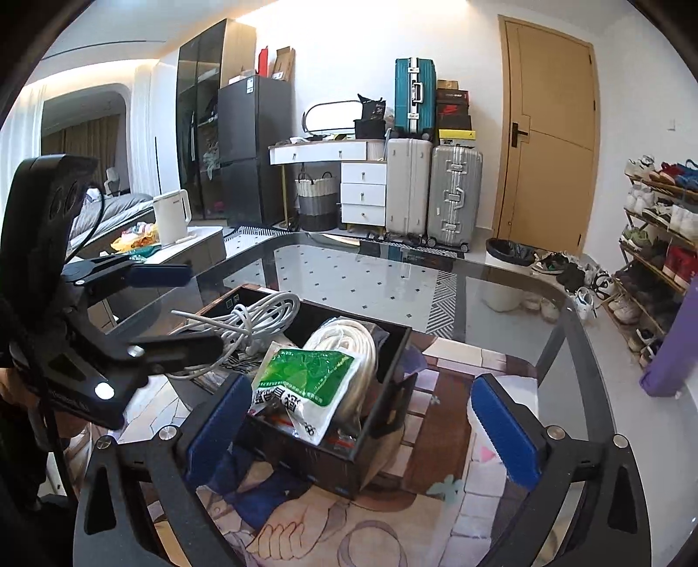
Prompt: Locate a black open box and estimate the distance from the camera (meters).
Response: 392,375, 0.164 meters

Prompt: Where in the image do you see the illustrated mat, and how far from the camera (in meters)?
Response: 436,471, 0.171 meters

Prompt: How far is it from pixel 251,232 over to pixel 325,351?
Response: 2.314 meters

